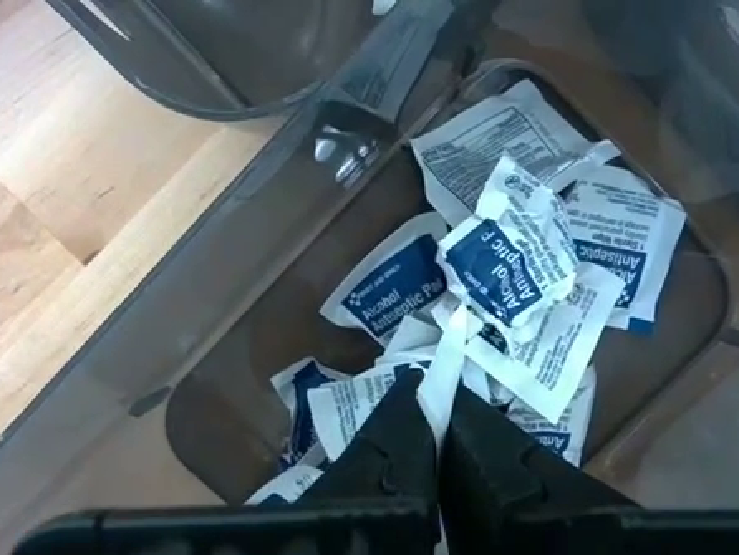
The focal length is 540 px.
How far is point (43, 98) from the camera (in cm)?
17.3
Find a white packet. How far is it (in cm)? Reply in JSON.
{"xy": [391, 287], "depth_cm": 17.1}
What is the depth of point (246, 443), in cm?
18.1
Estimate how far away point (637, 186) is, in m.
0.171
